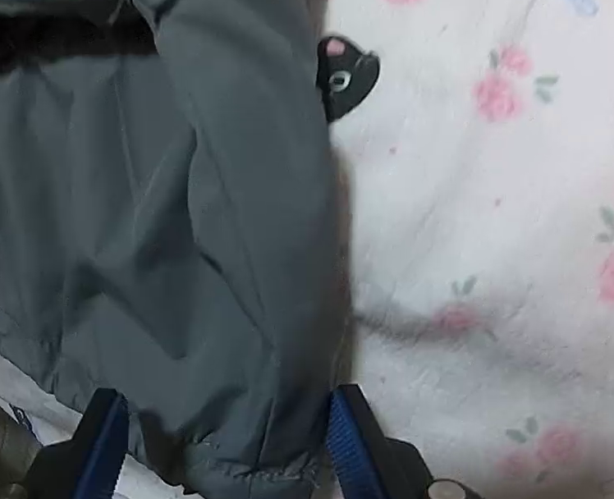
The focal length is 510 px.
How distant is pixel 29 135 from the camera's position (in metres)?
0.141

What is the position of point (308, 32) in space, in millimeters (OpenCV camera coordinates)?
(2, -58, 127)

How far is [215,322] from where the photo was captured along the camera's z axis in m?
0.123

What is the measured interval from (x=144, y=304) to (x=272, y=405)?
44 millimetres

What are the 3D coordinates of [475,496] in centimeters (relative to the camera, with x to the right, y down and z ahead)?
(3.0, 4.0, 7.4)

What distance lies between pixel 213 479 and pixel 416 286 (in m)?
0.067

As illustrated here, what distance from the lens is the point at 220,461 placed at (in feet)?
0.368

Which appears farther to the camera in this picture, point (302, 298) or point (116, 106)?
point (116, 106)

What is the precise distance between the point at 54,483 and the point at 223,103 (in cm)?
8.7

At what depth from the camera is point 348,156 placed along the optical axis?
0.404 ft

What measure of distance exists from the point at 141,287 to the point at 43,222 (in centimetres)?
4.3

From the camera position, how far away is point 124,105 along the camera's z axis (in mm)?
135

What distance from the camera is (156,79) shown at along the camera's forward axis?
0.435ft

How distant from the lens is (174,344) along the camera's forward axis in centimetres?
12.6

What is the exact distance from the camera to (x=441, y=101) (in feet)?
0.402

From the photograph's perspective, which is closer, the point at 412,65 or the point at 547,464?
the point at 547,464

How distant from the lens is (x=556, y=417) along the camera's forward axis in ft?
0.353

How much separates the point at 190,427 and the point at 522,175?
0.101 metres

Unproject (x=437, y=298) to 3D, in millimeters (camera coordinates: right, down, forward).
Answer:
(30, 11, 112)

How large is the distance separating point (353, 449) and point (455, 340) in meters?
0.035
